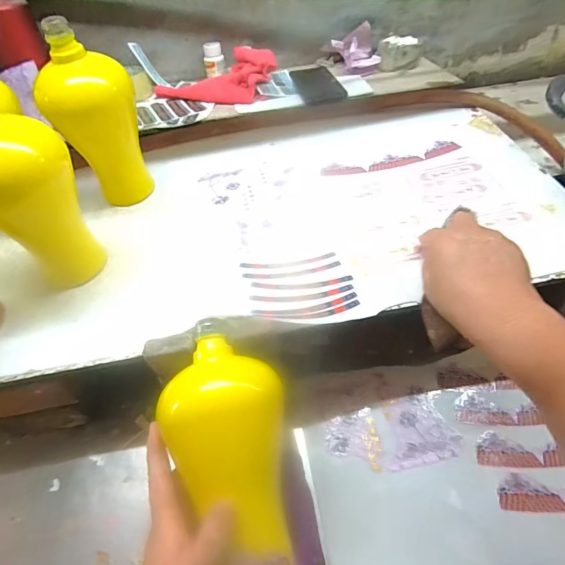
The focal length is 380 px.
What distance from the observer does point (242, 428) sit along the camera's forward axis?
0.986ft

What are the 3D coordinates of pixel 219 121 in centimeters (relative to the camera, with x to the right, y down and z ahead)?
(-10.6, -27.2, 64.4)

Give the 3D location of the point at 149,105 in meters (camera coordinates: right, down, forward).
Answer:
(-0.246, -0.327, 0.703)

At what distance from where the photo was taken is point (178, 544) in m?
0.28

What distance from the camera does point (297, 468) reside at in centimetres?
34.9

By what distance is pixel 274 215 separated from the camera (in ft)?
1.63

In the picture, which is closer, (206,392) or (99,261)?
(206,392)

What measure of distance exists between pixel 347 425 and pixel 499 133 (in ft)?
1.57

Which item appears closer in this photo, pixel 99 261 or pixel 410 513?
pixel 410 513

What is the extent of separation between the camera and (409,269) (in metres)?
0.41

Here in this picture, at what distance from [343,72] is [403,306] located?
0.57 m

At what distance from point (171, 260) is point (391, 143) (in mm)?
371

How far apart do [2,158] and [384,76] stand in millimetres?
646

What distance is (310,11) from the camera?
72.6cm

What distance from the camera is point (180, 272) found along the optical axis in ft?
1.46

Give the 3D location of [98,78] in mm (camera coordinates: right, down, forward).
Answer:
(-207, -230, 428)

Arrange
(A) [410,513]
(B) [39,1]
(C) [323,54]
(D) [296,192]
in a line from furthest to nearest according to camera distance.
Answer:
(C) [323,54]
(B) [39,1]
(D) [296,192]
(A) [410,513]

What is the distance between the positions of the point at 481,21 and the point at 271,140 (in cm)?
56.1

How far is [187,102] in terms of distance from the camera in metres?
0.70

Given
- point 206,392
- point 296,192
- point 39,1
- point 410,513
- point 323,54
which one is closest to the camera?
point 206,392

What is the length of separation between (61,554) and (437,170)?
2.059 ft

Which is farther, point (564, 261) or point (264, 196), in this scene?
point (264, 196)

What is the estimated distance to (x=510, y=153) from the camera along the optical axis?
533 mm
